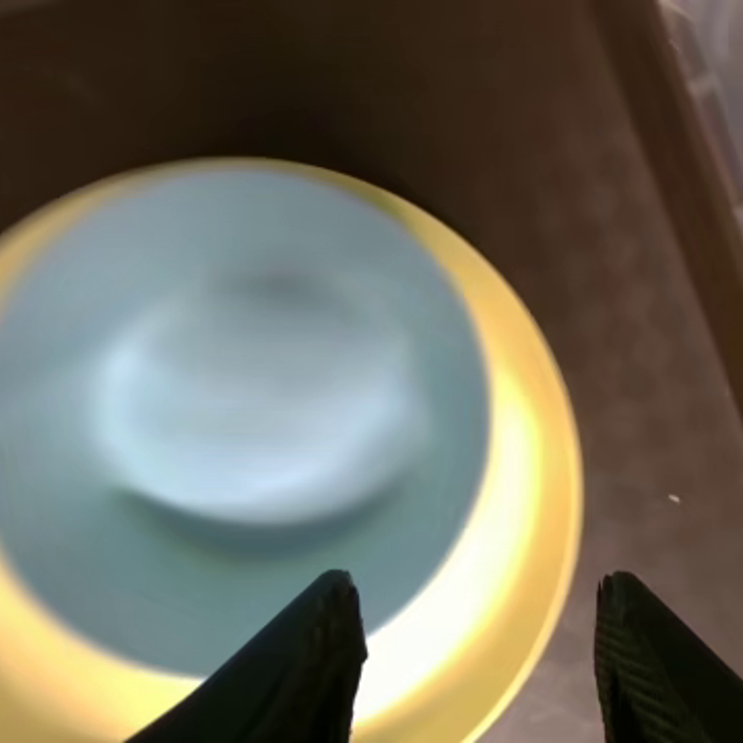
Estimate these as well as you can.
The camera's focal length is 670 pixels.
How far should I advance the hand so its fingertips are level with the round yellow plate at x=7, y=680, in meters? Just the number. 0.056
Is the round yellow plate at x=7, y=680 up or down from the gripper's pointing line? down
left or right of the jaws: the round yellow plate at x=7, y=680 left
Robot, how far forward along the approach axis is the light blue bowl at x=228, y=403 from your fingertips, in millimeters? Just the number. 103
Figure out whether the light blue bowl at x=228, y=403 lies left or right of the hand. left
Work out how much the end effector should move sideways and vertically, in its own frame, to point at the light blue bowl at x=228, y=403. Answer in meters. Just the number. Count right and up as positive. (-0.071, -0.023)
